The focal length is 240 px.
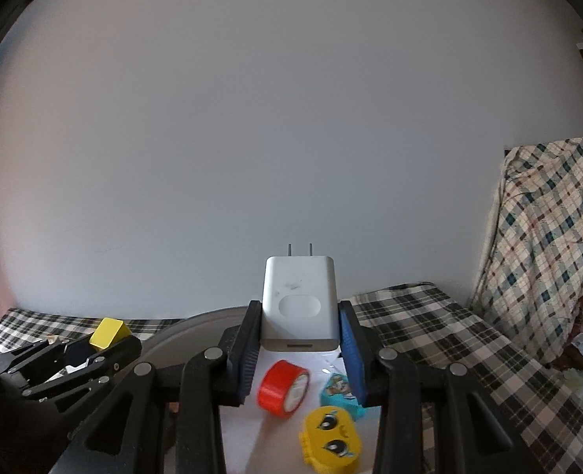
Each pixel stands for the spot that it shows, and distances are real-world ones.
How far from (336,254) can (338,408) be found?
0.848ft

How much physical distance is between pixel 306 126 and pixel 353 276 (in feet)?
0.843

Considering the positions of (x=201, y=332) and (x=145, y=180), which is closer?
(x=201, y=332)

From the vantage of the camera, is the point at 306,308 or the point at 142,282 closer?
the point at 306,308

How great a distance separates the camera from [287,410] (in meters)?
0.169

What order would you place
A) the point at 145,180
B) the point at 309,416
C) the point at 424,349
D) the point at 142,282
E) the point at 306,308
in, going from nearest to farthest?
the point at 306,308 < the point at 309,416 < the point at 424,349 < the point at 145,180 < the point at 142,282

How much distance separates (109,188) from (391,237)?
0.496m

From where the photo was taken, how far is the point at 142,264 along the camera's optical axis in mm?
353

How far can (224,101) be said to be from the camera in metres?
0.311

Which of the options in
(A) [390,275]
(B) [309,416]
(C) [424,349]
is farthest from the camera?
(A) [390,275]

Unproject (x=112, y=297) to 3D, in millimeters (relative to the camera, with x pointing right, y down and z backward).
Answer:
(-343, 112, -357)

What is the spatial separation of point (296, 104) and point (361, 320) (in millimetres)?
345

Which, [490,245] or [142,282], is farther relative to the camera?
[490,245]

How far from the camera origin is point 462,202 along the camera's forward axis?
15.78 inches

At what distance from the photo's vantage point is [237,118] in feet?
1.053

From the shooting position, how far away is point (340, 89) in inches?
12.79

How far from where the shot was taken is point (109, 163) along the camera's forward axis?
309 mm

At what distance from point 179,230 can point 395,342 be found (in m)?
0.357

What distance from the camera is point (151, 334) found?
329 millimetres

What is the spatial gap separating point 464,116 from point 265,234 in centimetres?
46.5

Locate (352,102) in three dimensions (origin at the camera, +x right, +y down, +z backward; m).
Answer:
(0.094, -0.215, -0.333)

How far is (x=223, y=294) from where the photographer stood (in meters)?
0.380

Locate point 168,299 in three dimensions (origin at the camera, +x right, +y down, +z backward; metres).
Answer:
(-0.214, 0.107, -0.370)
